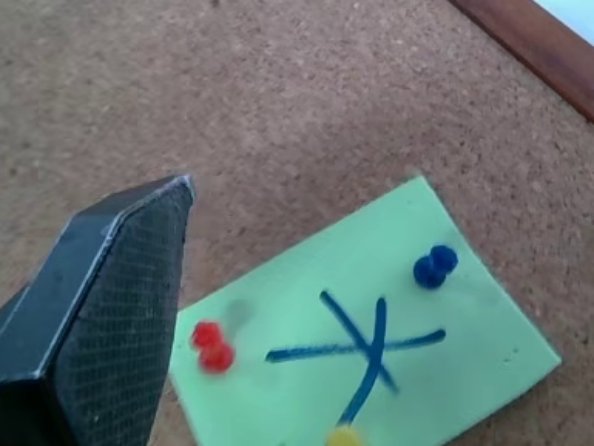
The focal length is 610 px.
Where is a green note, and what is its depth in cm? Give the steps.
Pixel: (261, 417)
Edges: (199, 444), (491, 276)
Size in the image = √((491 - 199)² + (444 - 276)²) = 337 px
Real size ≈ 7.4 cm
Distance = focal length · real size / size in the image = 610 · 7.4 / 337 = 13.4 cm
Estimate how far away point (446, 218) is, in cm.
15.0
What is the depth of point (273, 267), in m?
0.148
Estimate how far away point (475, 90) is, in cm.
17.1
